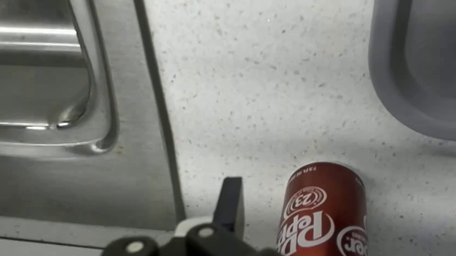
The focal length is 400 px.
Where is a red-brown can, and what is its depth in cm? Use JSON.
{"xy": [325, 216], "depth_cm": 23.6}
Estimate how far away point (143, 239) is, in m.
0.109
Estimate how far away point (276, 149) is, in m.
0.283
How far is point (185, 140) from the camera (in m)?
0.290
